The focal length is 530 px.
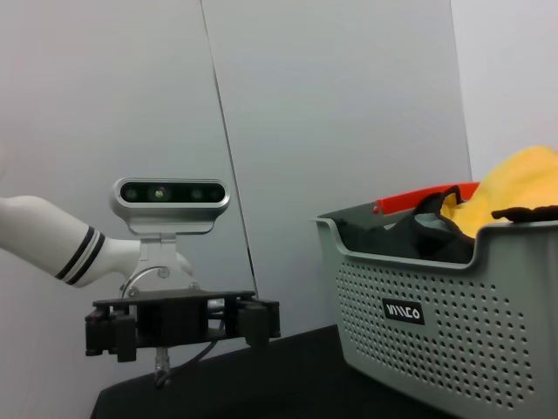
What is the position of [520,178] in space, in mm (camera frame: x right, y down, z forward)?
(237, -33, 538)

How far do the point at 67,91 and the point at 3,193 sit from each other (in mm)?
159

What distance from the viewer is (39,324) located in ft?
2.381

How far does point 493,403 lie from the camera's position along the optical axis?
1.512ft

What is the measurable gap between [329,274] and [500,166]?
232 mm

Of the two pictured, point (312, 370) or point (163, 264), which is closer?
point (163, 264)

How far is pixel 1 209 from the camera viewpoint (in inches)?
18.23

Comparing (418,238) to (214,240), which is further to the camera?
(214,240)

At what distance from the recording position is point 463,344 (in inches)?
18.62

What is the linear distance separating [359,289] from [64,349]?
1.408 feet

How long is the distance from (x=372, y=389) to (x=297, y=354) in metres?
0.165

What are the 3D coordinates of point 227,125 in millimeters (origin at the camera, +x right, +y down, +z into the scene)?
(-85, -127, 776)

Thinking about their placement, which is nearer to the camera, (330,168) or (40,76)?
(40,76)

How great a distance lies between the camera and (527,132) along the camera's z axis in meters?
0.755

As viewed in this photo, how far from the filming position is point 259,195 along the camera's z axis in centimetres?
79.9

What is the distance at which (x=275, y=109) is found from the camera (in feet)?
2.606

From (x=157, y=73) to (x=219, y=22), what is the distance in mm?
116

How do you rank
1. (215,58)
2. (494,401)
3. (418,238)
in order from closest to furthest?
(494,401) → (418,238) → (215,58)

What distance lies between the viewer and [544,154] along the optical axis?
0.536m

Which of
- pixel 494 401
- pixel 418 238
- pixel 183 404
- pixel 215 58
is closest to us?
pixel 494 401

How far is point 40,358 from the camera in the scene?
731mm

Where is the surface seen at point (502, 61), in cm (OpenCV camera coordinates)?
(31.7, -21.8, 77.8)

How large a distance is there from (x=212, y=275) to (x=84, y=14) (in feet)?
1.309
